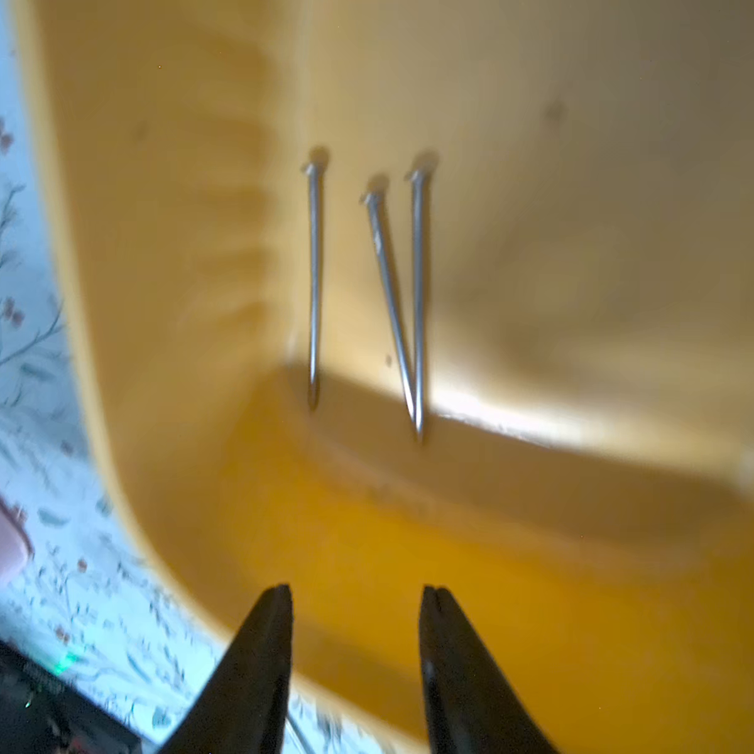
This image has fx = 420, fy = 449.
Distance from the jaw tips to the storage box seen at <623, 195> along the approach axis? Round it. approximately 4 cm
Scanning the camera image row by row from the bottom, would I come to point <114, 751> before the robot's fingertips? yes
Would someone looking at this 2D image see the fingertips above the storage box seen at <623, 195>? no
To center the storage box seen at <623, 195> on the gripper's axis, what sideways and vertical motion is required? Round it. right by 6 cm / up by 8 cm
